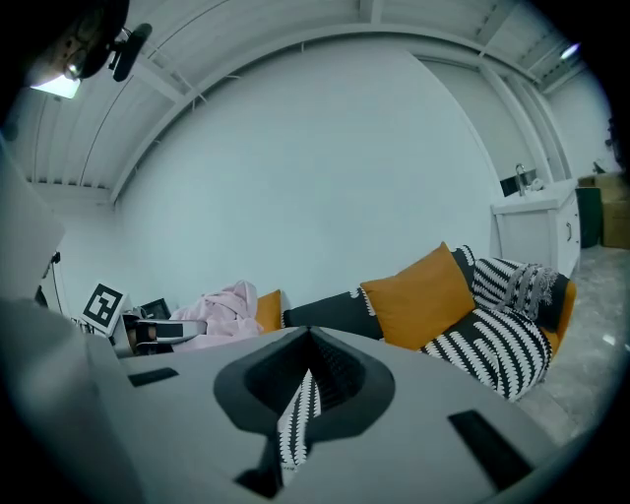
please estimate depth for the surface at 305,179
In cm, please. Roughly is fine. Number only.
=> 74
What's the z-distance of the surface at 206,221 from the camera? In cm, please. Roughly is fine. Number only.
=> 87
Quick one: depth of the surface at 328,220? In cm, please. Roughly is fine. Number only.
=> 74
Looking at this photo, what's the depth of the surface at 284,215? In cm, please. Roughly is fine. Number only.
=> 77
Of the surface at 442,307 and the surface at 431,153, which is a longer way from the camera?
=> surface at 431,153
In this picture, how far from the camera is the surface at 402,197? In cm, please. Roughly is fine. Number only.
=> 66
